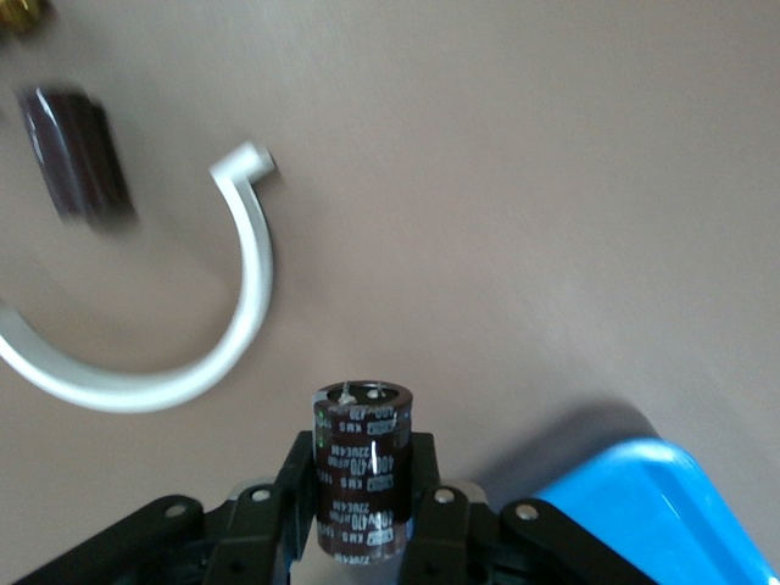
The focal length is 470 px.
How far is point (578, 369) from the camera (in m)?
0.284
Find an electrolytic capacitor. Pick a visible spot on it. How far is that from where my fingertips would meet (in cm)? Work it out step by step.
Where the fingertips would meet: at (364, 476), depth: about 16.4 cm
Electrolytic capacitor: at (360, 469), depth: about 12.9 cm
Forward = object depth - fingertip depth = 12.9 - 16.4 = -3.5 cm
Right of the fingertips: about 0.1 cm
Down from the fingertips: about -1.5 cm
Total distance = sqrt(forward^2 + right^2 + down^2) = sqrt((-3.5)^2 + 0.1^2 + (-1.5)^2) = 3.8 cm
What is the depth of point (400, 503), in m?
0.136
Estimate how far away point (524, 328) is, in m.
0.277
